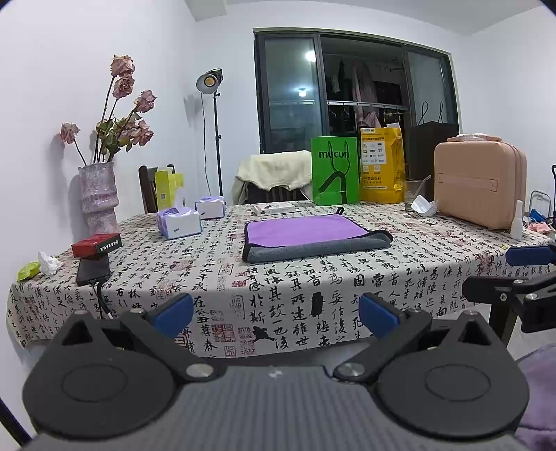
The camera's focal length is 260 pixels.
Relative to the camera, is the green bag seen at (335, 169) farther off than the surface at (348, 133)? Yes or no?
Answer: no
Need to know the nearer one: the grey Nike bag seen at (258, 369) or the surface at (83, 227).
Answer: no grey Nike bag in this image
Point to the vase, then give the depth in centimetres.
Answer: (99, 197), 64.9 cm
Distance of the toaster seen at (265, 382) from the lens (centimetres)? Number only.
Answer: toaster not visible
Does this frame include the pink case? Yes or no?
Answer: yes
Guess how far the surface at (224, 329) is from the lens. (in centimetres) Number only.
Answer: 37.8
